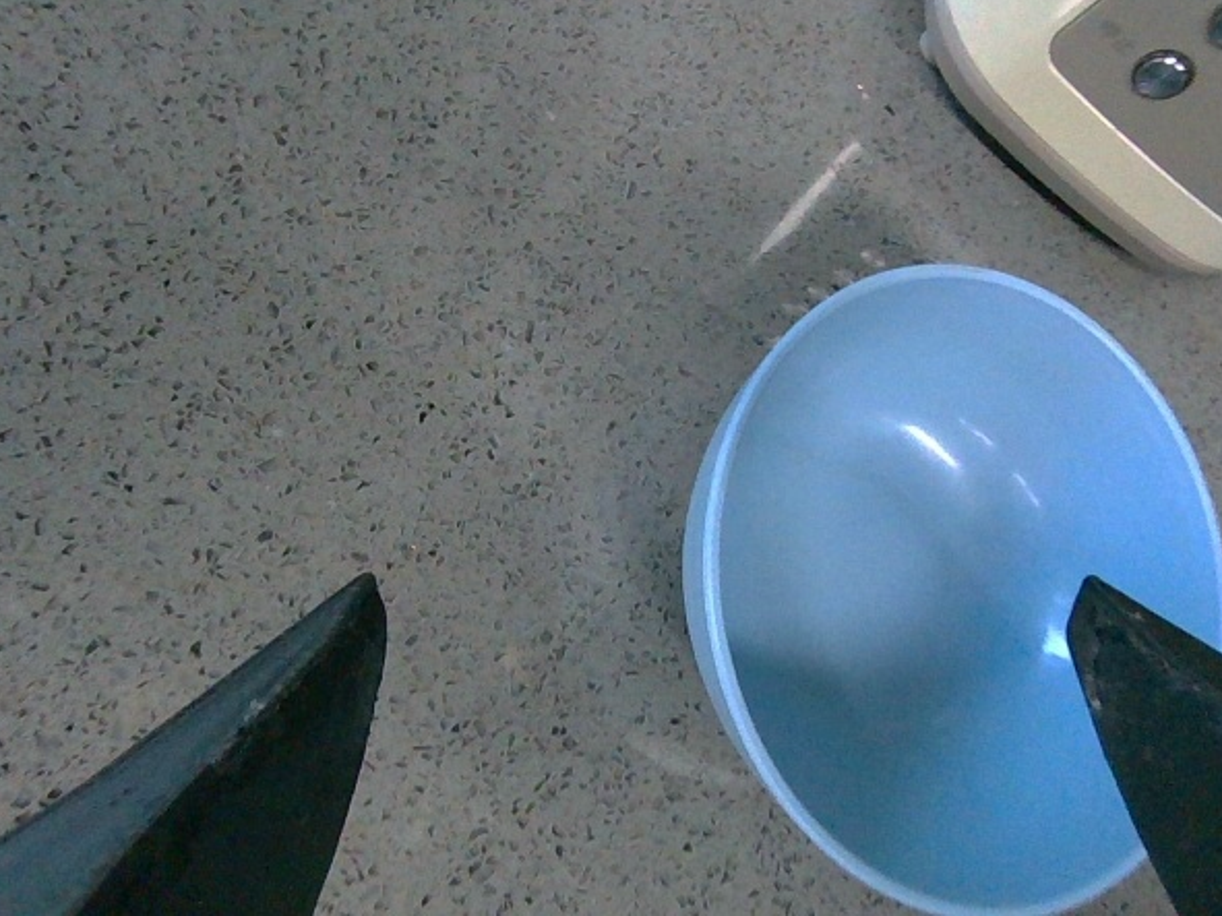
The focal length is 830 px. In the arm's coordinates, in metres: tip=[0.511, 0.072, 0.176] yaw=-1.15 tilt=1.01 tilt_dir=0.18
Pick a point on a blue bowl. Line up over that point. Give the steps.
Blue bowl: pixel (956, 586)
Spot straight below the gripper: (516, 700)
Offset right in the image ≈ 0.107 m
Offset up in the image ≈ 0.032 m
Image right, in the arm's axes = (cos(yaw), sin(yaw)) = (cos(-1.15), sin(-1.15)) = (0.408, -0.913)
Image up, in the arm's axes = (-sin(yaw), cos(yaw)) = (0.913, 0.408)
Move = offset right × image right + offset up × image up = 0.107 × (0.408, -0.913) + 0.032 × (0.913, 0.408) = (0.073, -0.085) m
New position = tip + move = (0.511, 0.072) + (0.073, -0.085) = (0.584, -0.013) m
Distance to move = √(0.073² + (-0.085)²) = 0.112 m
Lined up before the move (within 0.02 m)? 0.112 ≥ 0.02, so no
